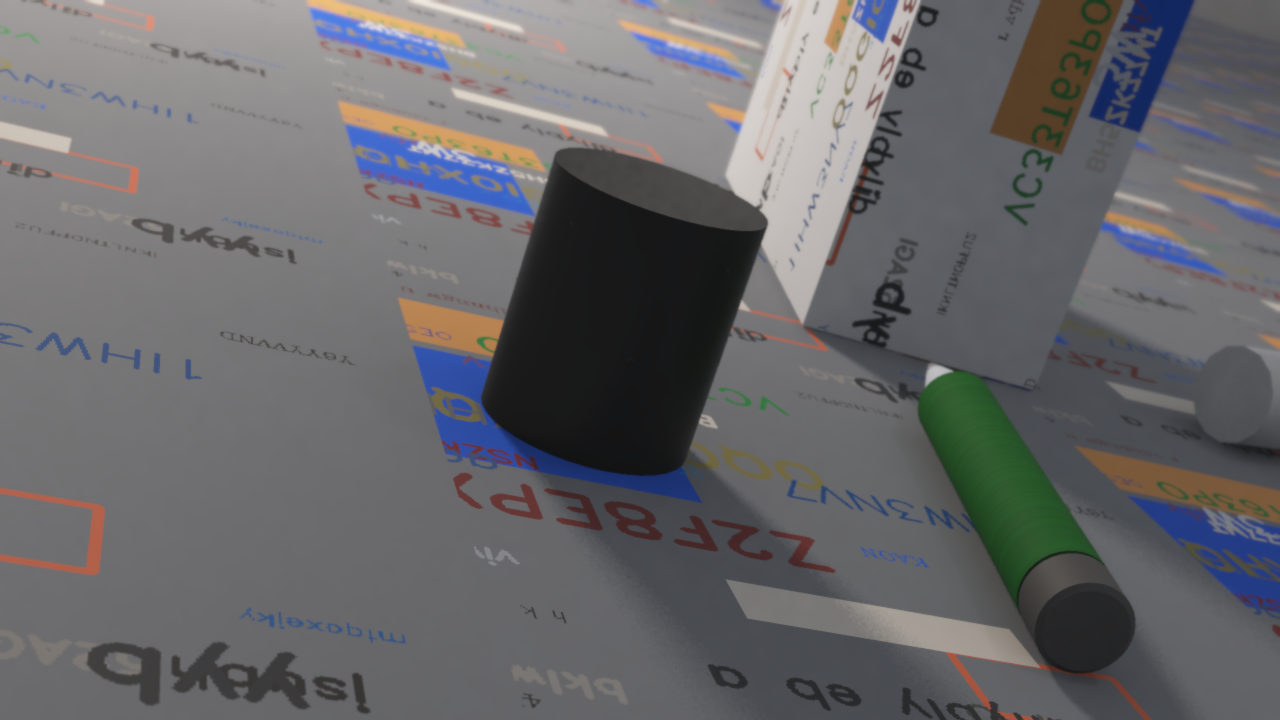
The distance from the cylinder at (621, 312) to the spot at (999, 222) is 158 mm.
Straight-line distance, the marker at (1025, 526) to the spot at (1095, 116): 147 mm.
Measured from the camera, the spot at (999, 222) is 415 mm away.
